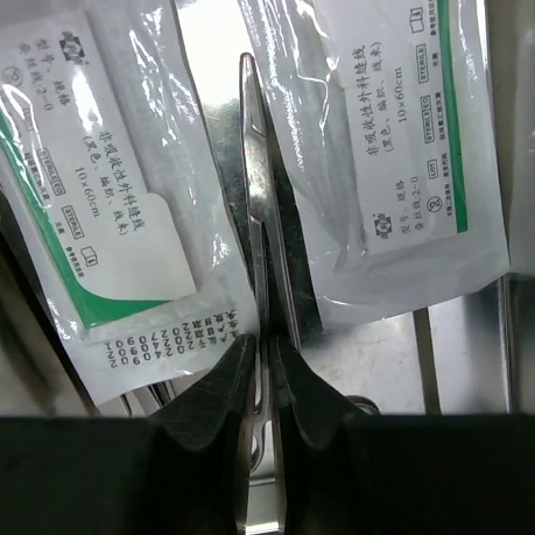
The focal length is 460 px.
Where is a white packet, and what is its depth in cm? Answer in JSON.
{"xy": [72, 90], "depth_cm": 11.8}
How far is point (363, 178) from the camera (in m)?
0.128
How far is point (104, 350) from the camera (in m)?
0.143
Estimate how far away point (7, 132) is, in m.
0.119
